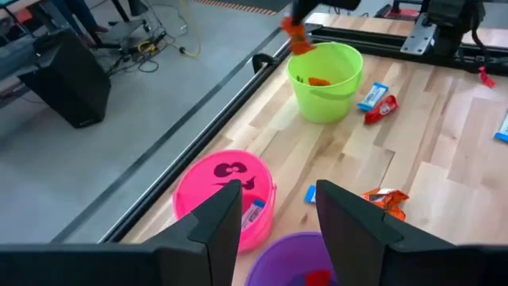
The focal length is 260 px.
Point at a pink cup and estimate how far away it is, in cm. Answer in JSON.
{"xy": [228, 165], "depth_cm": 43.4}
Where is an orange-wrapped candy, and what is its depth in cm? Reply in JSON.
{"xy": [385, 198], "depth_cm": 39.9}
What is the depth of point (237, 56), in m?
2.417
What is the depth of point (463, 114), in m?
0.499
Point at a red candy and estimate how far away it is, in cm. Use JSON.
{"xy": [386, 106], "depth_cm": 52.8}
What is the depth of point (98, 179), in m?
1.817
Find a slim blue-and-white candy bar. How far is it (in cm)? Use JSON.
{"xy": [379, 88], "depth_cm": 57.2}
